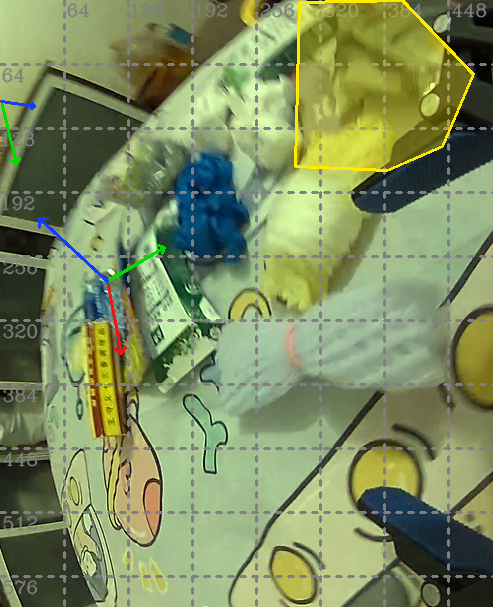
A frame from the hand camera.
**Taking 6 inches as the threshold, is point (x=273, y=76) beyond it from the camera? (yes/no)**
Yes

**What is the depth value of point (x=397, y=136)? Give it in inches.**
7.0

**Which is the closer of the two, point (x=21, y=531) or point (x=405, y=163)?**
point (x=405, y=163)

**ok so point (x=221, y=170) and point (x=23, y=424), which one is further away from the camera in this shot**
point (x=23, y=424)

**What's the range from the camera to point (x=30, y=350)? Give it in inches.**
51.9

